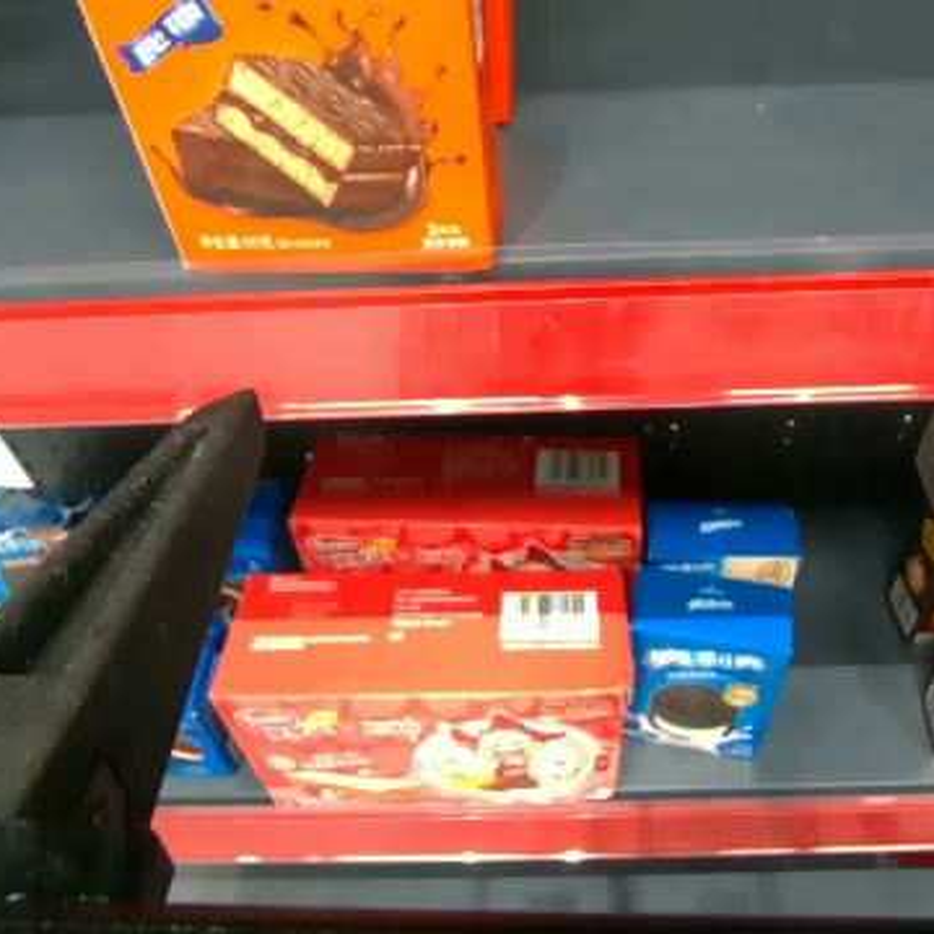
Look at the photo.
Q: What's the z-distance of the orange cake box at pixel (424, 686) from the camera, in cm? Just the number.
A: 46.8
